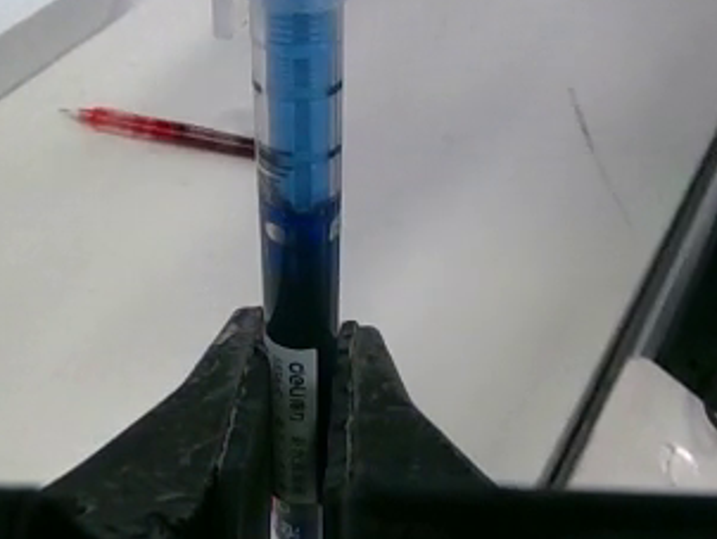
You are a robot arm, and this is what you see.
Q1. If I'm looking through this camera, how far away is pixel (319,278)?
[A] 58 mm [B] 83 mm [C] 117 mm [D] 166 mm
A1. C

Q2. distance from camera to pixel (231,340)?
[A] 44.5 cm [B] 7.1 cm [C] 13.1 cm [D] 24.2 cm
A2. C

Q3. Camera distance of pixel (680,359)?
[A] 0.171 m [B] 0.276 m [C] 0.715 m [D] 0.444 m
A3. D

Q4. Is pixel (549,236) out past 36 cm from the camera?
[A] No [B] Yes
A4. B

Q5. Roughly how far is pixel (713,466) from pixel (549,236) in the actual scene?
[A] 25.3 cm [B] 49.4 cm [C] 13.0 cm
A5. C

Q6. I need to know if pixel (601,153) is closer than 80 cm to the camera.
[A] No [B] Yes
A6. B

